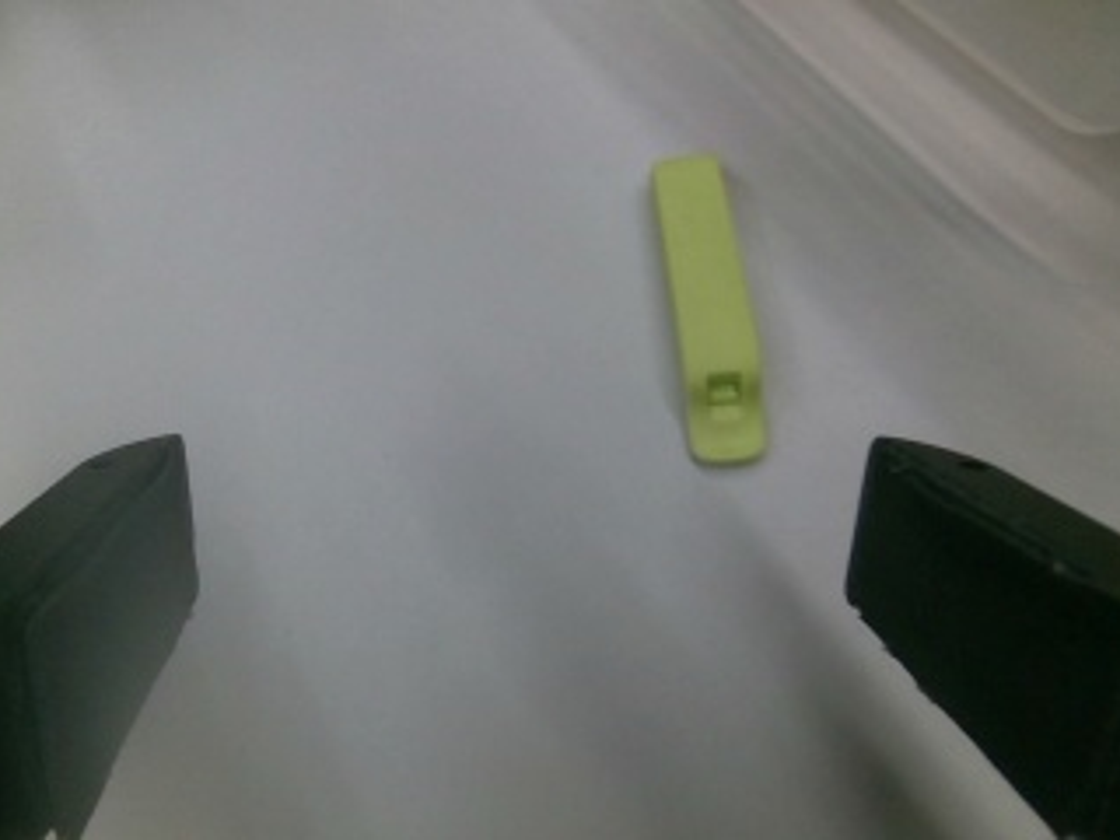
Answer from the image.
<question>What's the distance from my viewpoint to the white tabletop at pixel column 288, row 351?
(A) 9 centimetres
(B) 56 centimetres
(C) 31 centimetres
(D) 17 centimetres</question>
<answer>(D) 17 centimetres</answer>
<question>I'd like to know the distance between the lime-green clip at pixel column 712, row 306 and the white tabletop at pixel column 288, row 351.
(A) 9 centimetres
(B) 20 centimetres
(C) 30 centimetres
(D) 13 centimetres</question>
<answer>(A) 9 centimetres</answer>
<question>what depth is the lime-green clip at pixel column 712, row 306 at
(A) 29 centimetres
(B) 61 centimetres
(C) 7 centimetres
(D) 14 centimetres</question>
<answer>(D) 14 centimetres</answer>
